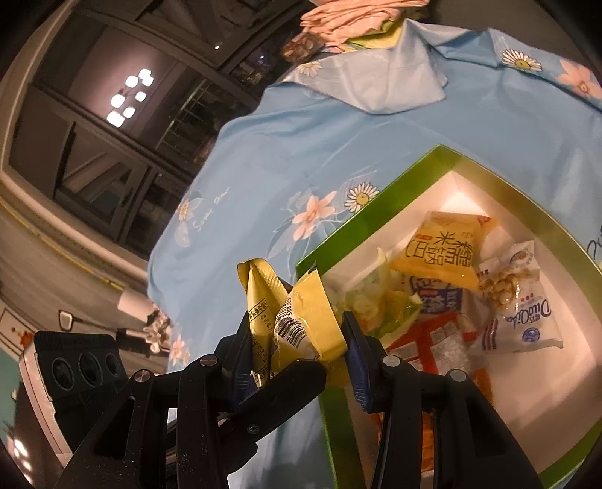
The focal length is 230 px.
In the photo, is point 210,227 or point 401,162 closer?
point 401,162

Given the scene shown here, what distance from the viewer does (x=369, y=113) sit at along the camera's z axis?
417mm

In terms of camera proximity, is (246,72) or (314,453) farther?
(246,72)

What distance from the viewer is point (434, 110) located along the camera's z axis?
0.29 meters

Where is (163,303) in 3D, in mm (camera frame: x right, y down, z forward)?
(-516, 176, 760)

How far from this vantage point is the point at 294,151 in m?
0.52

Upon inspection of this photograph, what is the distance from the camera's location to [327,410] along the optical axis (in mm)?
135

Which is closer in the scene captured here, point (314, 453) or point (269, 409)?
point (269, 409)

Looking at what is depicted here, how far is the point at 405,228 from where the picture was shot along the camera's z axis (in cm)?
23.0

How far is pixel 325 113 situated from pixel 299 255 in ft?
1.11

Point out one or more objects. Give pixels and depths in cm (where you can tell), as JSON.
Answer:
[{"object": "white nut bag", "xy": [523, 312]}, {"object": "yellow packet", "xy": [297, 320], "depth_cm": 9.1}]

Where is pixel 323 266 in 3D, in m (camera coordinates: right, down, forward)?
(0.026, 0.010, 0.250)

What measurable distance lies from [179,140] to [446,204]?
1.35m

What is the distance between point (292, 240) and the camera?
0.41 meters

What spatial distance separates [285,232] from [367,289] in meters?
0.29

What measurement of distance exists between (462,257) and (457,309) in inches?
1.62

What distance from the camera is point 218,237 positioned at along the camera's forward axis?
635 mm

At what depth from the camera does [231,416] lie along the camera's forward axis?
0.233 feet
